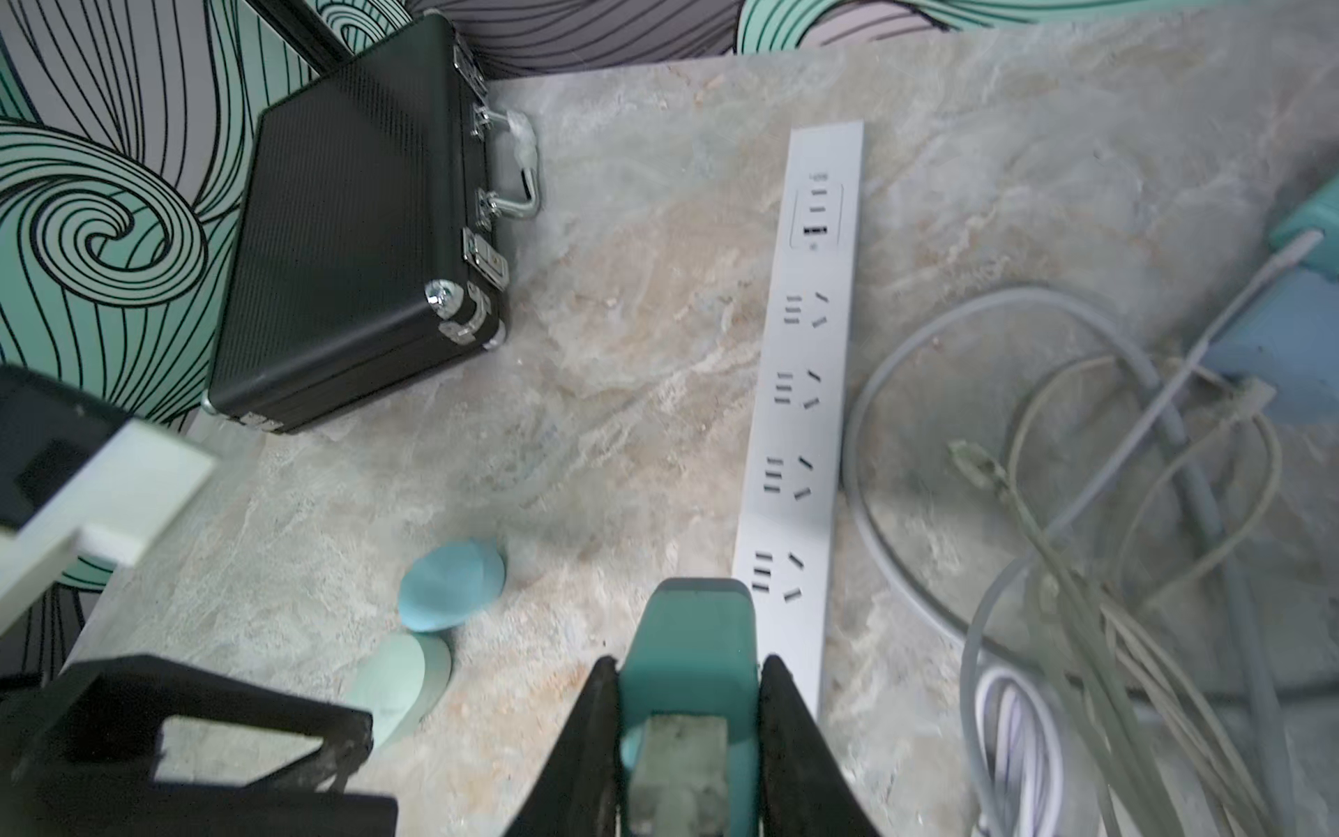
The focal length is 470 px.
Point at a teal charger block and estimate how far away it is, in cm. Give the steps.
Location: (690, 664)
Opposite edges: (621, 708), (758, 707)
Apparent size = sqrt((758 - 621)**2 + (708 - 707)**2) = 137 px
Real size ~ 2.3 cm
Depth = focal length * real size / apparent size = 470 * 2.3 / 137 = 7.9 cm
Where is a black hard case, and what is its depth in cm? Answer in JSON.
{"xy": [369, 167], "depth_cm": 35.1}
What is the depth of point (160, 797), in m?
0.10
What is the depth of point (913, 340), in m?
0.25
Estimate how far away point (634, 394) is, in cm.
29.3
